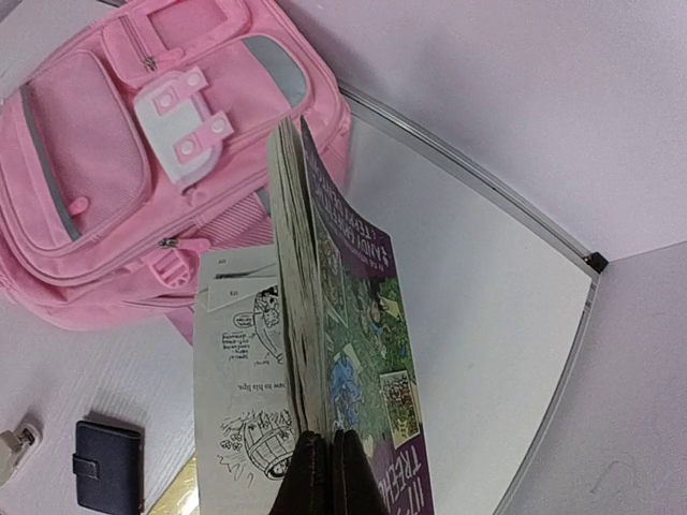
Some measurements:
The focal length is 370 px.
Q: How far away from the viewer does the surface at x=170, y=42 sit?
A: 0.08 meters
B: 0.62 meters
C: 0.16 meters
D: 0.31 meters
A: D
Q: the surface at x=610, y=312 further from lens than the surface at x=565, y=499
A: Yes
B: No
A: A
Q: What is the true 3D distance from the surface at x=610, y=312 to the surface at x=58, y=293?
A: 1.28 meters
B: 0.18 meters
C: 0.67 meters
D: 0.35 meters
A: C
